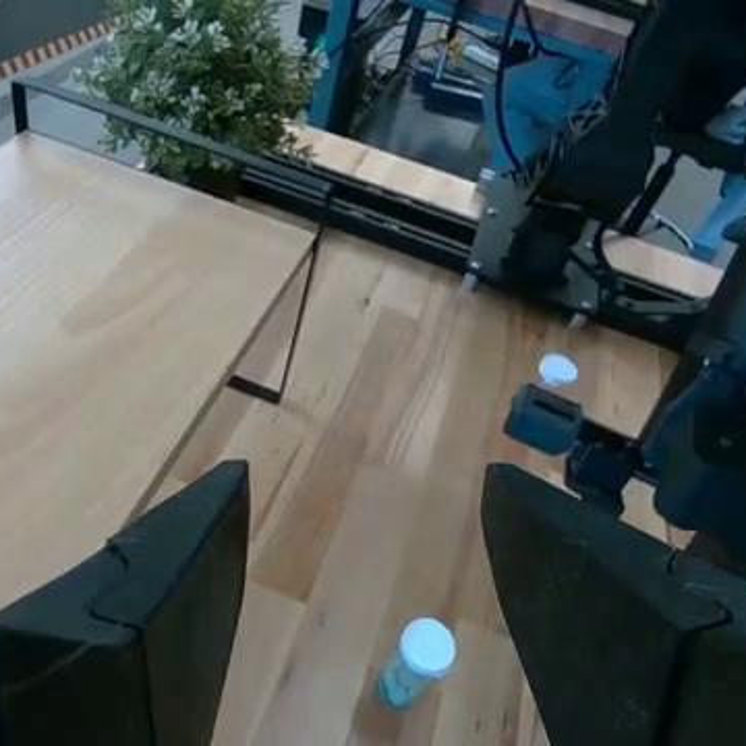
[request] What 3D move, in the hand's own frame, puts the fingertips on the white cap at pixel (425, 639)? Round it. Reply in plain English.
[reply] 2 inches right, 7 inches down and 7 inches forward in the gripper frame.
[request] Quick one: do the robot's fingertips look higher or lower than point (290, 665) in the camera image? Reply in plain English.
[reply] The robot's fingertips are higher in the camera image.
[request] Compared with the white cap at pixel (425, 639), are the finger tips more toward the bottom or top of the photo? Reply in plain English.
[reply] The finger tips are nearer the top of the photo than the white cap at pixel (425, 639).
